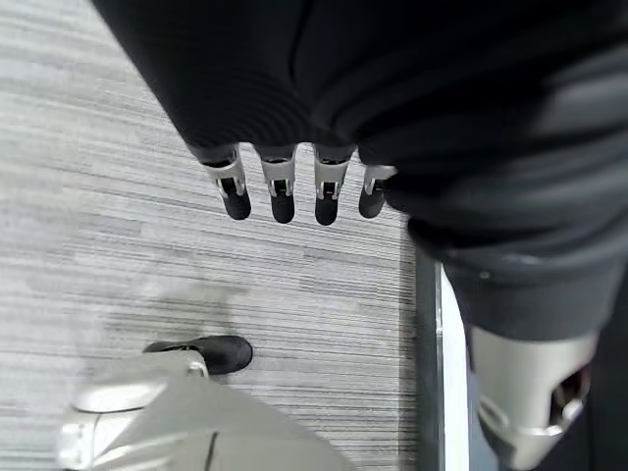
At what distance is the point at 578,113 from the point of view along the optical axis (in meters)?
0.038

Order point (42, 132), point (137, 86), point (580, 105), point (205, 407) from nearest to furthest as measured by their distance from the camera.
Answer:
1. point (580, 105)
2. point (205, 407)
3. point (42, 132)
4. point (137, 86)

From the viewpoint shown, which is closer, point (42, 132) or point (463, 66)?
point (463, 66)

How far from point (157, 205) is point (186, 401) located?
1.711ft

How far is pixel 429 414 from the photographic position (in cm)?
55.9

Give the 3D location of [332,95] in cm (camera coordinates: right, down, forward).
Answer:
(0.3, -3.2, 6.1)

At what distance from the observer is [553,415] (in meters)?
0.088

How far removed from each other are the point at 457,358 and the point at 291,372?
1.010 feet

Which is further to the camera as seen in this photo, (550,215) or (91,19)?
(91,19)

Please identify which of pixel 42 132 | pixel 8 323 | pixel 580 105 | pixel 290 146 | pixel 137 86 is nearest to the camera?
pixel 580 105

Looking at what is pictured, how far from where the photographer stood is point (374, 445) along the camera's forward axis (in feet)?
2.035

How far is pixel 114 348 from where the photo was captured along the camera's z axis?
1.741 ft

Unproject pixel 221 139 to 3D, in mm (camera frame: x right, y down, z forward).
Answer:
(-30, -35, 95)

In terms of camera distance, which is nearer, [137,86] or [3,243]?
[3,243]

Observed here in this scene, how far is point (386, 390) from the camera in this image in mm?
648

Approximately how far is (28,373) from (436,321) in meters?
0.682

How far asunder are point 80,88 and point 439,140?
80.2cm

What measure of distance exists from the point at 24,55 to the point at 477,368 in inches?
35.53

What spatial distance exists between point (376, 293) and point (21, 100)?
2.619 feet

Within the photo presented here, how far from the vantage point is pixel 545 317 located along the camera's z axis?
0.062m

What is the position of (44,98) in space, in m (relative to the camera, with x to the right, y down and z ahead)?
(-0.528, -0.298, 0.585)

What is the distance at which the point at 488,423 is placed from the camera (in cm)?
10.0

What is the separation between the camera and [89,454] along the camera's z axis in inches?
8.54
